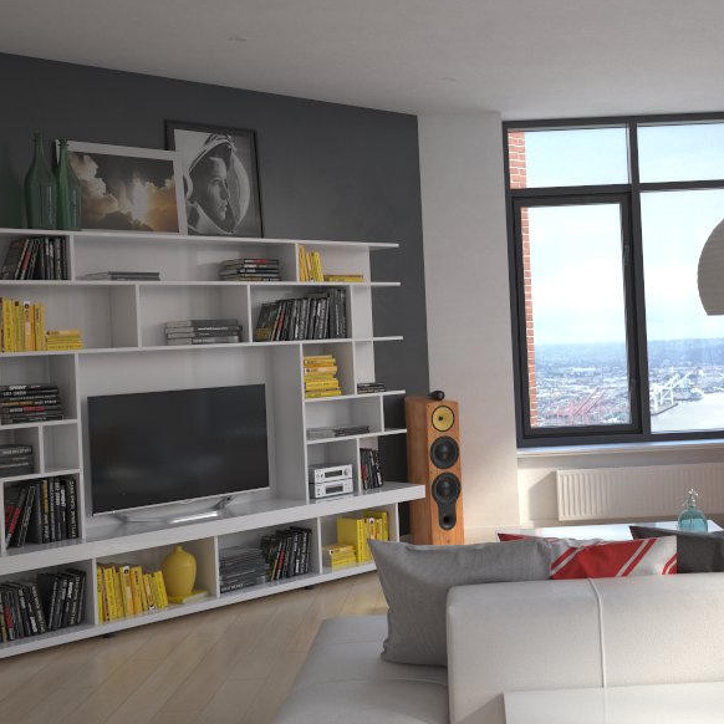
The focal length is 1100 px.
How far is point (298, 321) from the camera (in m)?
6.636
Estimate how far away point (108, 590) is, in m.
5.623
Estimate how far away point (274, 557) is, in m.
6.380
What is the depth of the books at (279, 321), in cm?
659.1
